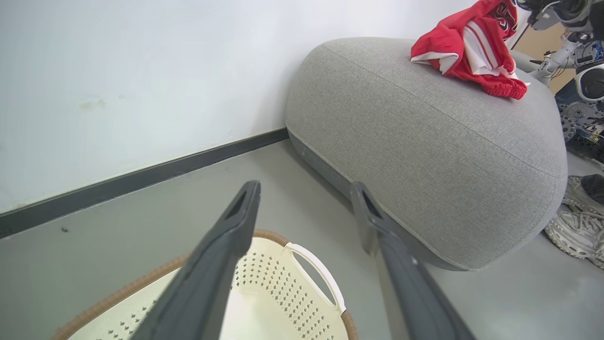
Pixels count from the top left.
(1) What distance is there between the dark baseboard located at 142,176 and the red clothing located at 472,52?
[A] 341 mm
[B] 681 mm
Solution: B
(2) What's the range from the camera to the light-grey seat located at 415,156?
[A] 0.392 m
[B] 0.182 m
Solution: A
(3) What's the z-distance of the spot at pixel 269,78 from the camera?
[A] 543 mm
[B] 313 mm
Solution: A
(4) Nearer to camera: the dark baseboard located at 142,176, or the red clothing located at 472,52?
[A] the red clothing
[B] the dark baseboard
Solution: A
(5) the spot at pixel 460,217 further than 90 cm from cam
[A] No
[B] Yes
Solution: A
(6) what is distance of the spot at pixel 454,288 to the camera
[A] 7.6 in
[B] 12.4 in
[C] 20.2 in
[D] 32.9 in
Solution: C
